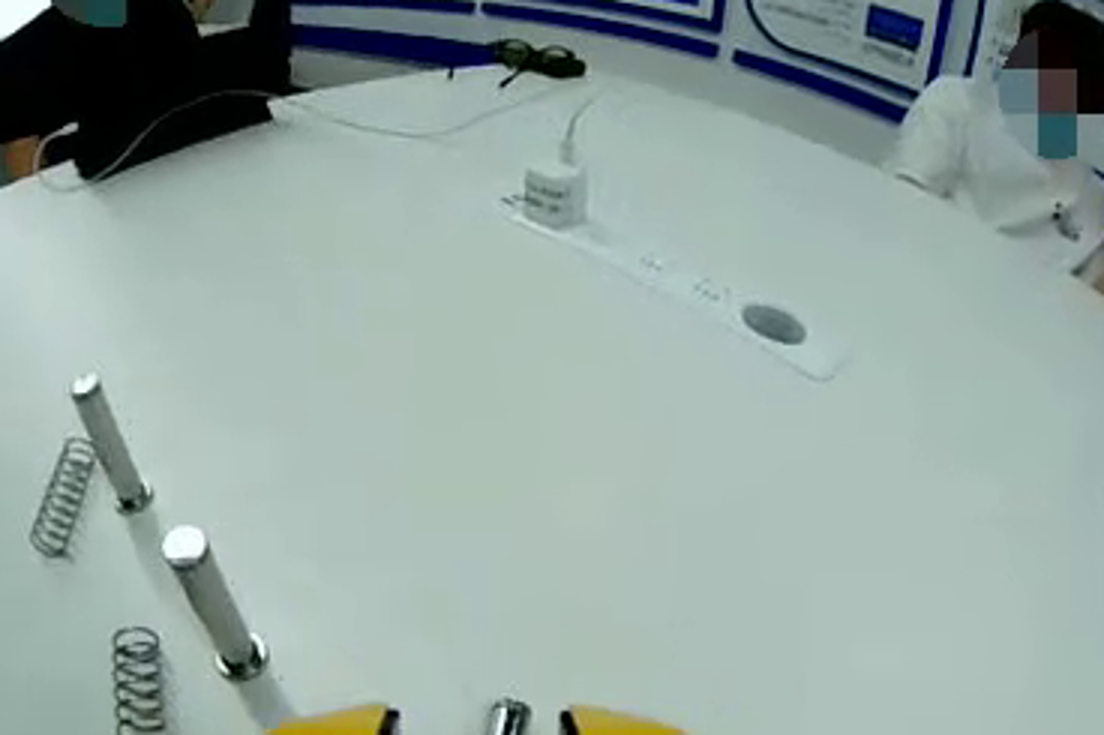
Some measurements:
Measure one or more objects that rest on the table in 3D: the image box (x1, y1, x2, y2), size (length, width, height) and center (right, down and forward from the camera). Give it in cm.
1. metal pin: [162, 525, 270, 681]; [1.2, 1.1, 5.8]; [-8.6, 6.5, 14.0] cm

